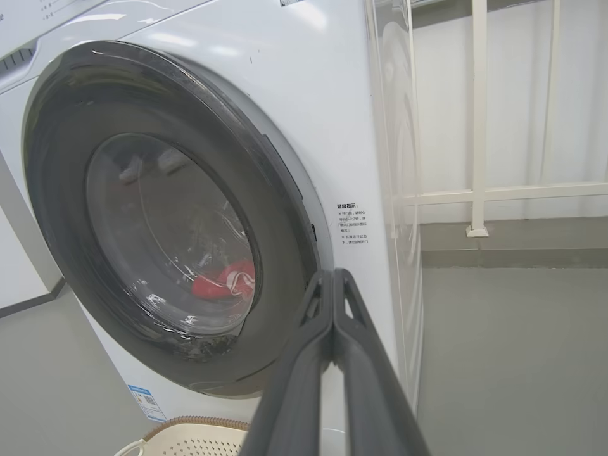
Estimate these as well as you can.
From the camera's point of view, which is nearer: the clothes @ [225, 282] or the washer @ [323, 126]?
washer
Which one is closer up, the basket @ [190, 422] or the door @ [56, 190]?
door
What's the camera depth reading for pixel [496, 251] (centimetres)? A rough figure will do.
90
